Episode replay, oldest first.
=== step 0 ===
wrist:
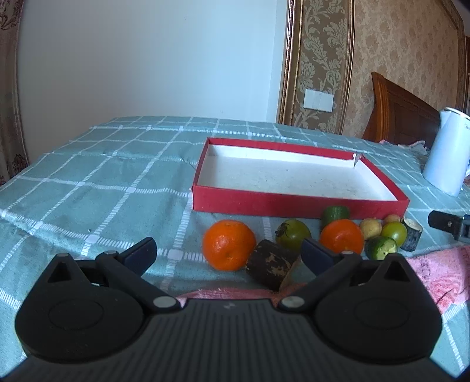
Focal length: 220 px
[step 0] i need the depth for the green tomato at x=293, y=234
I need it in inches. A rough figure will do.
7 inches
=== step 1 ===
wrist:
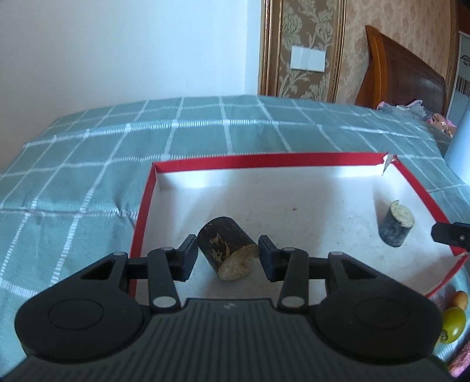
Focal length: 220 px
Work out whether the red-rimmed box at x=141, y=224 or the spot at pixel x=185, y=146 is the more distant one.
The spot at pixel x=185, y=146
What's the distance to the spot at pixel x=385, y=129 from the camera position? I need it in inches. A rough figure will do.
16 inches
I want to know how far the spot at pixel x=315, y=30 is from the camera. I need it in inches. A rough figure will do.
25 inches
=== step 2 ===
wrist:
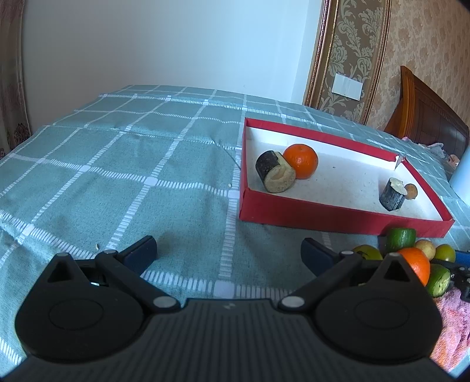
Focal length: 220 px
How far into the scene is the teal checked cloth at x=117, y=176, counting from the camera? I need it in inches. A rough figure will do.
8 inches
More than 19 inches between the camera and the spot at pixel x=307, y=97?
Yes
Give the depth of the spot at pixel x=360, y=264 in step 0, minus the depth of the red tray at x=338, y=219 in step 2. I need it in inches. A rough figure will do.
-4 inches
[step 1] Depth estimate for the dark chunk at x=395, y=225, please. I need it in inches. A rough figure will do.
6 inches
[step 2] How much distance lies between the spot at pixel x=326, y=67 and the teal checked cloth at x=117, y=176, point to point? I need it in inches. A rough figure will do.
34 inches
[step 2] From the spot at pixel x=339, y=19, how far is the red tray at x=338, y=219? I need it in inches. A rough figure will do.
35 inches
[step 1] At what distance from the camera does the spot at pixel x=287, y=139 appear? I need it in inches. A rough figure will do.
13 inches
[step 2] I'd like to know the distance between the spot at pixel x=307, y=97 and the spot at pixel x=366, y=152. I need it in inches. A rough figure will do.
22 inches
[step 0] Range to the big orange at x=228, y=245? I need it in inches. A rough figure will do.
6 inches
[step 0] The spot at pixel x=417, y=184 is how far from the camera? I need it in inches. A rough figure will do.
15 inches
